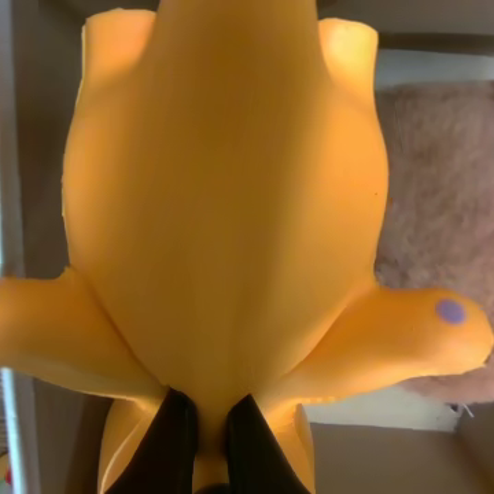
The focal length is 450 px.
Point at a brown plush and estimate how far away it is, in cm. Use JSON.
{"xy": [489, 235], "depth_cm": 11.3}
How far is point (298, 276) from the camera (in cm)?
7.8
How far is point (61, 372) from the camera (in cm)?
8.4
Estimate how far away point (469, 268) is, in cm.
11.7
